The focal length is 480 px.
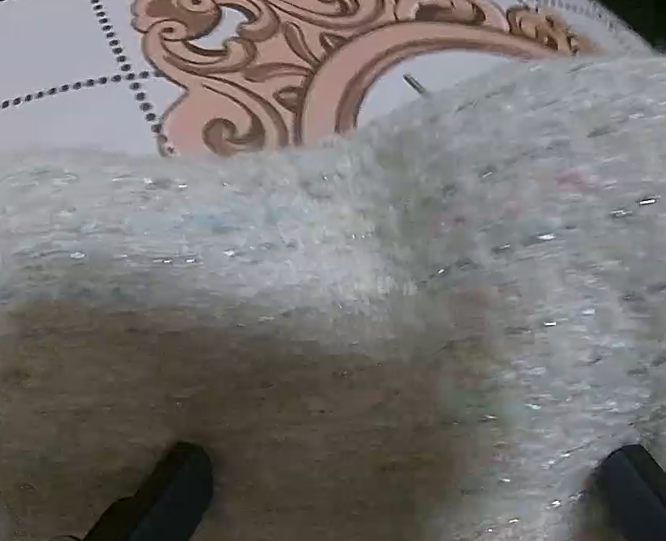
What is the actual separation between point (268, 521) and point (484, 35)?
0.665ft

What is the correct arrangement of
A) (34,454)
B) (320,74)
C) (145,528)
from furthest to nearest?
(320,74) → (34,454) → (145,528)

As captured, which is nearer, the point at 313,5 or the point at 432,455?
the point at 432,455

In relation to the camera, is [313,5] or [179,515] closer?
[179,515]

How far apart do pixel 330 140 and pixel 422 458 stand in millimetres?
102

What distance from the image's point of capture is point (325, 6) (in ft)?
0.575

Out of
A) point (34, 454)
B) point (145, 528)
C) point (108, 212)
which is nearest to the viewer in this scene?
point (145, 528)

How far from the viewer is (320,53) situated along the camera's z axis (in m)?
0.168

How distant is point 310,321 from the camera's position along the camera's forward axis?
0.128 metres

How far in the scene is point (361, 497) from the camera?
113mm

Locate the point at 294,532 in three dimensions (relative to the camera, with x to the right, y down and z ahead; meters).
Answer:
(-0.012, 0.066, 0.109)

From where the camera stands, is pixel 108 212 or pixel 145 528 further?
pixel 108 212

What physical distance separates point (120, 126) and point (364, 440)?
12.7 centimetres

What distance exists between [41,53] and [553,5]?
0.241 m

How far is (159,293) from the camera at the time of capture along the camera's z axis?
127 millimetres

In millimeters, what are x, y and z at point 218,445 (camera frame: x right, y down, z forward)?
(-31, 44, 116)

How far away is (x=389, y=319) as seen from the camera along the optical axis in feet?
0.416

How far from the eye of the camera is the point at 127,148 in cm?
14.6

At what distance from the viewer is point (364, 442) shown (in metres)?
0.117

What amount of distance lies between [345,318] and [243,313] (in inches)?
1.10

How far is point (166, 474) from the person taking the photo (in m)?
0.093

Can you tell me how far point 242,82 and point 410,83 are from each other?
62mm

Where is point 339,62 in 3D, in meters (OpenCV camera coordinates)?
(0.000, -0.078, 0.168)
